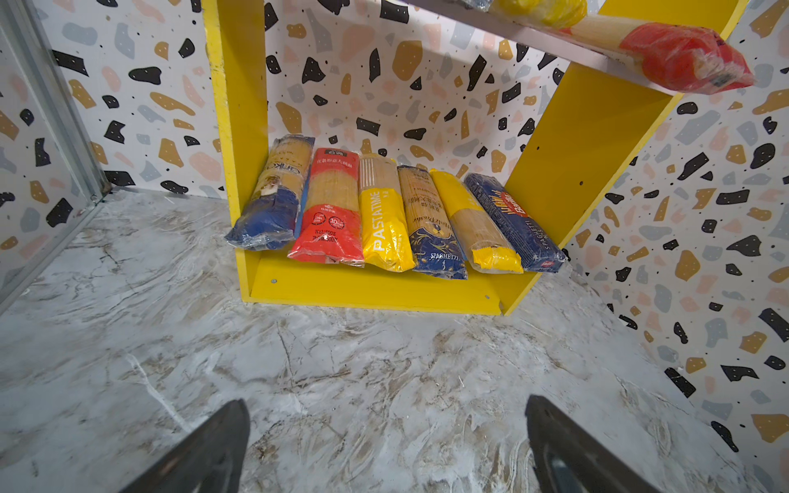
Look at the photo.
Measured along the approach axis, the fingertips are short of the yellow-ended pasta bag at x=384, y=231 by 28.0 cm.
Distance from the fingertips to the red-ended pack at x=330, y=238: 26.0 cm.
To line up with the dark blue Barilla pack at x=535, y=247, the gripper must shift right.
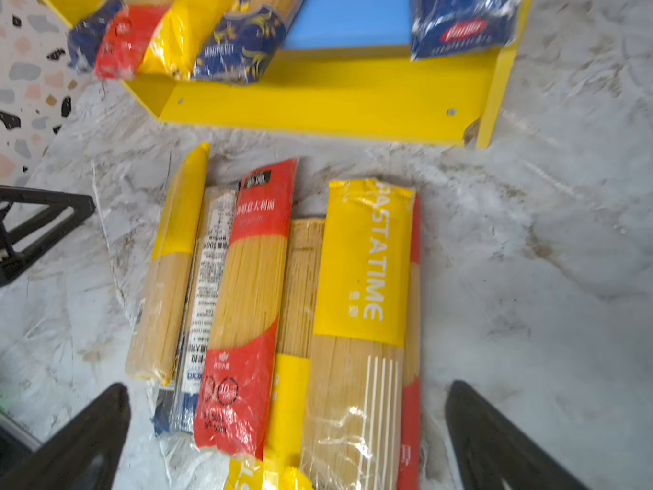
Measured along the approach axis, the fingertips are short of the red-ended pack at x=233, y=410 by 11.5 cm.
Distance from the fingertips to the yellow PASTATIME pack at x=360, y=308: 18.8 cm.
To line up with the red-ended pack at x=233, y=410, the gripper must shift left.
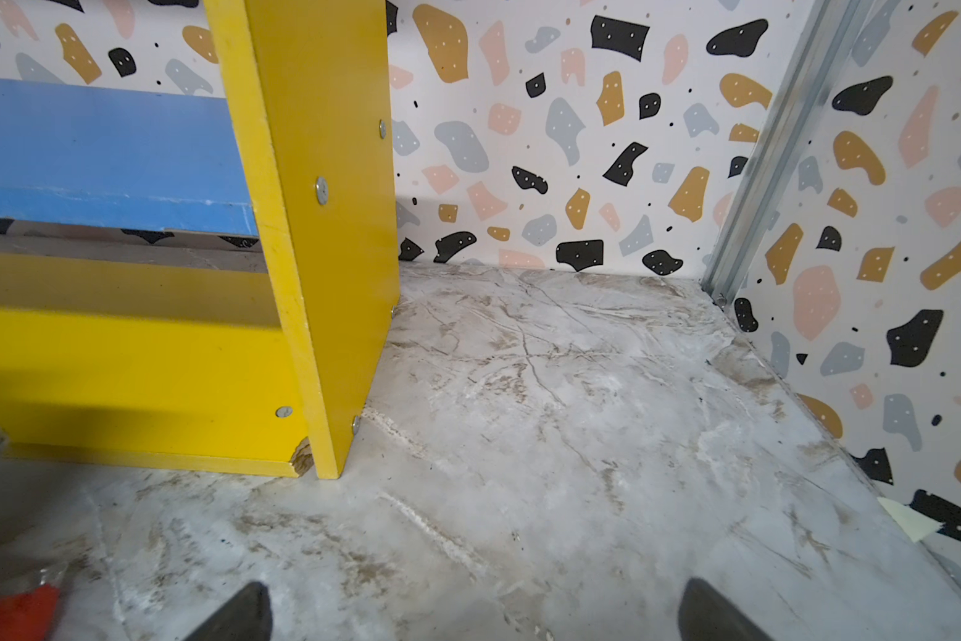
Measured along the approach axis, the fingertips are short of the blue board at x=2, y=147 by 13.5 cm.
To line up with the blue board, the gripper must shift left.
